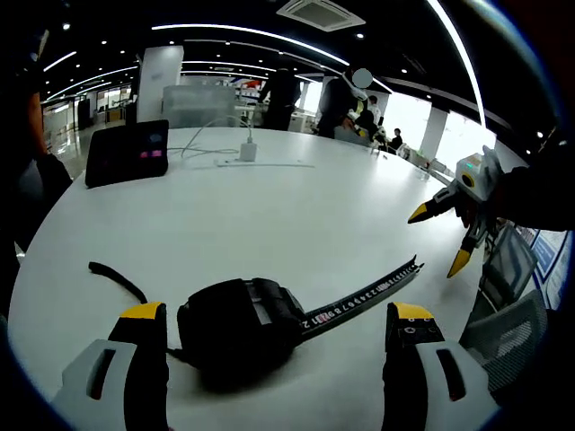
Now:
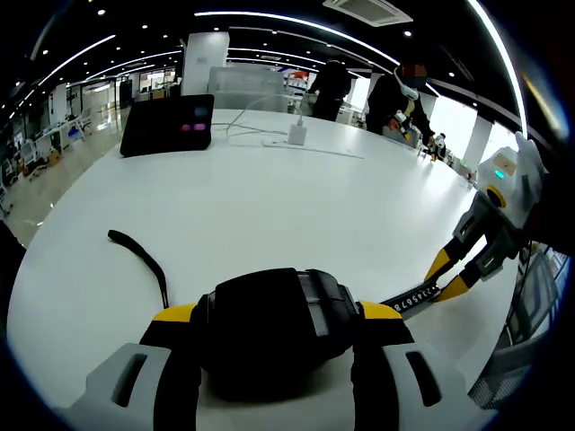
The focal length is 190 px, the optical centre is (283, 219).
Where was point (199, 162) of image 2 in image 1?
[159, 187]
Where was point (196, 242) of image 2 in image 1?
[167, 266]
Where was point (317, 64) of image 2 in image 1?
[269, 72]
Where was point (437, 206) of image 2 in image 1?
[390, 202]
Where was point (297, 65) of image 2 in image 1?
[250, 75]
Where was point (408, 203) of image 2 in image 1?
[358, 204]
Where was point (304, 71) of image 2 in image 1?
[256, 80]
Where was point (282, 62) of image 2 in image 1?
[235, 72]
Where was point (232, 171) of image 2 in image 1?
[190, 194]
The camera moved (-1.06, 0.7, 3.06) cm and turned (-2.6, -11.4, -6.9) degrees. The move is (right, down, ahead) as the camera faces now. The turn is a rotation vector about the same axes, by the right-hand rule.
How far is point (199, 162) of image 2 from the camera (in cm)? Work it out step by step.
In image 1: (159, 187)
Lens distortion: too large to triangulate
Depth by eye ≈ 33.0 cm
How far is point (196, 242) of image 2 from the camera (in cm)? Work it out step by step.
In image 1: (167, 266)
Lens distortion: too large to triangulate
Depth by eye ≈ 18.5 cm
